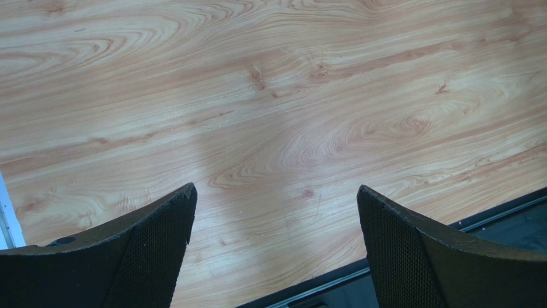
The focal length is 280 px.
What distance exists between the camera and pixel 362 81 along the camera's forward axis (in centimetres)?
39.9

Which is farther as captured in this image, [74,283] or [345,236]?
[345,236]

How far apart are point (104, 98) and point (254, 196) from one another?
22.3cm

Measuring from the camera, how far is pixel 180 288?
35.4 centimetres

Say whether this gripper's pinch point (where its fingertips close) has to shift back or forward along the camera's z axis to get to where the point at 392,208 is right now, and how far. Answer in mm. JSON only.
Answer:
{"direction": "back", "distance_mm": 42}

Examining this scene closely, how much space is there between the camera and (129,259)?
8.2cm

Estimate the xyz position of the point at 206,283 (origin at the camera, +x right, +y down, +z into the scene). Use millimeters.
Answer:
(-92, 166, 360)

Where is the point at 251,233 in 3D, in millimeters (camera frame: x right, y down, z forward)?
(-35, 103, 370)

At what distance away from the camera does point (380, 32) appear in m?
0.41

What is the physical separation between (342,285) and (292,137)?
22.2 cm

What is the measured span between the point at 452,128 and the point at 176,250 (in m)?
0.45

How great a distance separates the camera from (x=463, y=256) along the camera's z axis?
0.07 meters

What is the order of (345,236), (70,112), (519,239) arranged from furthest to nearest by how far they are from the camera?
(519,239)
(345,236)
(70,112)

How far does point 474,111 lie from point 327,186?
0.878 feet

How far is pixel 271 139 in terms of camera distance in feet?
1.23

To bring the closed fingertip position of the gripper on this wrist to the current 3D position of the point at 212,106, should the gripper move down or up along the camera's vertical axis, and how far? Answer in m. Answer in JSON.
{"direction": "up", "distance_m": 0.084}

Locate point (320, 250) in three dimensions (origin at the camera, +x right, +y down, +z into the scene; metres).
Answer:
(0.061, 0.131, 0.388)

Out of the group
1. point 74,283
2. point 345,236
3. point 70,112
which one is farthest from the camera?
point 345,236

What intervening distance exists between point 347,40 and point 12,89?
0.43 metres

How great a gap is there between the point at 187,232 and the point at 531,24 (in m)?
0.61

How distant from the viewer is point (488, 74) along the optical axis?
438 mm

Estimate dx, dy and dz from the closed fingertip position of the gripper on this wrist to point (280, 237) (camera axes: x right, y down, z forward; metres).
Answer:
(0.006, 0.091, 0.228)

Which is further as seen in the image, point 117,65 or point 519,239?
point 519,239

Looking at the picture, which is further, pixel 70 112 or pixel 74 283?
pixel 70 112

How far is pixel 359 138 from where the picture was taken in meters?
0.40

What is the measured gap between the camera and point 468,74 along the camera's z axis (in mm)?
431

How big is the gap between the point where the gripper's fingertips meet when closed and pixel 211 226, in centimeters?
24.0
